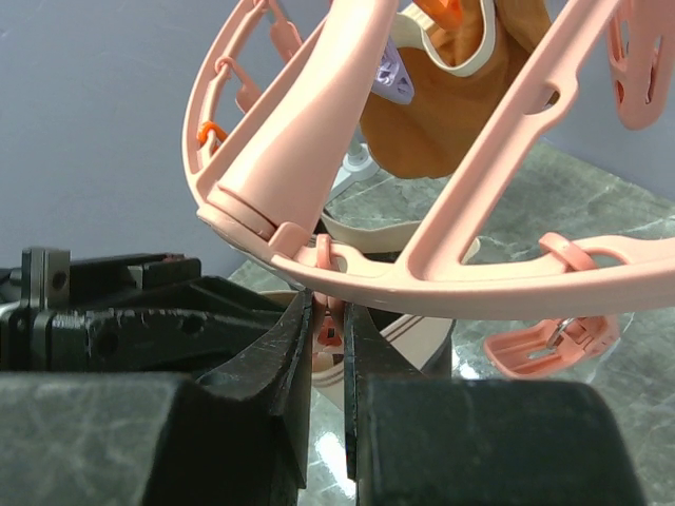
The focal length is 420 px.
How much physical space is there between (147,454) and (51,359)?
0.394ft

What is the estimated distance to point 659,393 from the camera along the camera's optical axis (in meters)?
0.383

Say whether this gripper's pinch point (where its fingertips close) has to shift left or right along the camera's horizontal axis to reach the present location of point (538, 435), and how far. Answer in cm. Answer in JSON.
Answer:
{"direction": "right", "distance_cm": 2.0}

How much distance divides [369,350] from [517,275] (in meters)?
0.037

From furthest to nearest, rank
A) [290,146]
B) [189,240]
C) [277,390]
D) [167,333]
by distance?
[189,240] → [167,333] → [290,146] → [277,390]

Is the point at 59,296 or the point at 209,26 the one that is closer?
the point at 59,296

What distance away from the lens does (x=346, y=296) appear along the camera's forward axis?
11.8cm

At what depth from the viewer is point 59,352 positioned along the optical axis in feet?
0.406

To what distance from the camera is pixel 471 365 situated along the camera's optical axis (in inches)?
18.30

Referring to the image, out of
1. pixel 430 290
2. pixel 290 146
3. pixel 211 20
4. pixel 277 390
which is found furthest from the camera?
pixel 211 20

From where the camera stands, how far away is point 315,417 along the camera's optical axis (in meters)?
0.509

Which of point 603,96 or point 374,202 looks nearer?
point 603,96

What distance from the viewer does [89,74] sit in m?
0.455

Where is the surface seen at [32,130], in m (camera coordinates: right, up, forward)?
(-0.347, 0.134, 0.454)

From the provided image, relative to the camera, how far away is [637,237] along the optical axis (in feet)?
1.499

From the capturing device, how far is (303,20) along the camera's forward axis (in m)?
0.554

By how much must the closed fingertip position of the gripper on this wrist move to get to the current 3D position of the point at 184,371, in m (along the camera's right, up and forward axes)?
(-0.056, -0.027, 0.008)

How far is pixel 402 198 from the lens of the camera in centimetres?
62.4

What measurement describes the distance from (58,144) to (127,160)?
2.92 inches

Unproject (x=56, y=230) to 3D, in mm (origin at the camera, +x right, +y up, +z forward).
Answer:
(-369, 26, 524)

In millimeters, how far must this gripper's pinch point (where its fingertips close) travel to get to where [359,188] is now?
538

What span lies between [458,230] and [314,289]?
0.148ft

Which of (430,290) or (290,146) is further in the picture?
(290,146)

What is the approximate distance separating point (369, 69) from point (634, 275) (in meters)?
0.091

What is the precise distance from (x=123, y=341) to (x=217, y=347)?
0.038 meters

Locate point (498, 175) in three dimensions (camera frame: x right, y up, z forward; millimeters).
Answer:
(39, 19, 105)

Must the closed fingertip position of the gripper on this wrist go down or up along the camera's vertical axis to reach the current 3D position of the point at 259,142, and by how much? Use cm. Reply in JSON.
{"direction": "up", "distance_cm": 5.0}
